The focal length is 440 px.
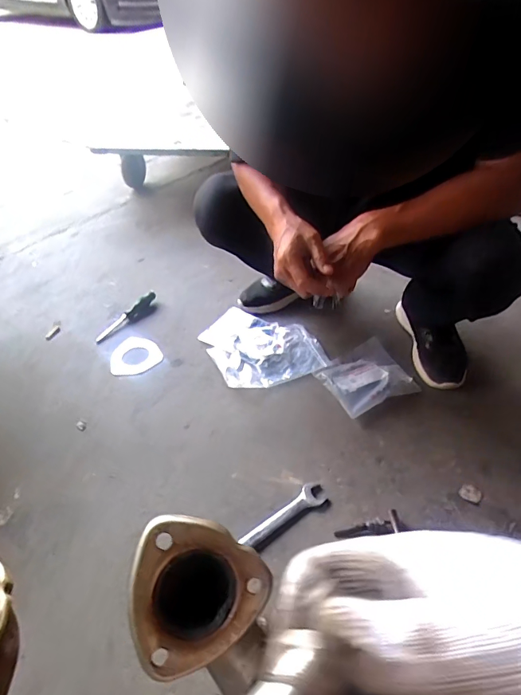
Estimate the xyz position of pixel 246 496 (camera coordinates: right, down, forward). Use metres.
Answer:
(-0.023, 0.246, 0.738)

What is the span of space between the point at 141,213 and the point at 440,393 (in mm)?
1206

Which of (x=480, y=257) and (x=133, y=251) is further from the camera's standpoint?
(x=133, y=251)

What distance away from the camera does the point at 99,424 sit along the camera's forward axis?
84.8 centimetres

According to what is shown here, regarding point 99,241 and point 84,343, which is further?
point 99,241

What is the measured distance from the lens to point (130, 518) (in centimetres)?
71.5

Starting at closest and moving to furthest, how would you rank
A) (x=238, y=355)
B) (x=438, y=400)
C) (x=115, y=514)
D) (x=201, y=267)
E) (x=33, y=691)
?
(x=33, y=691)
(x=115, y=514)
(x=438, y=400)
(x=238, y=355)
(x=201, y=267)

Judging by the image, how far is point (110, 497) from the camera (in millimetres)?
746

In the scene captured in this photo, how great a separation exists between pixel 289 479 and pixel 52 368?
57.6 centimetres

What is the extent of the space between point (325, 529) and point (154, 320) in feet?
2.09

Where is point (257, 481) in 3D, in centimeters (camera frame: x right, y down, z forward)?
(-0.5, 22.8, 75.7)

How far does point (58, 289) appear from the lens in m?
1.21

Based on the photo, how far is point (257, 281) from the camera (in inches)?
43.22

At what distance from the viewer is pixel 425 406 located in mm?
851

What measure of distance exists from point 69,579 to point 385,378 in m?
0.64

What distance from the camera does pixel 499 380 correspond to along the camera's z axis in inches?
35.50

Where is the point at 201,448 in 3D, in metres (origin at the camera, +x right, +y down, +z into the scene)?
(-0.107, 0.184, 0.813)

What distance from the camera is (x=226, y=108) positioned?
787 mm

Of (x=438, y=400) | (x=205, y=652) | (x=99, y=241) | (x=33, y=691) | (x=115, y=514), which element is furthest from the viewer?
(x=99, y=241)

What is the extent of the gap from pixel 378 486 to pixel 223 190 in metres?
0.59

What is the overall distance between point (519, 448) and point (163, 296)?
86.0 centimetres

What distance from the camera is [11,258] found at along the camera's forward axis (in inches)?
52.53

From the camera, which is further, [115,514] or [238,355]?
[238,355]
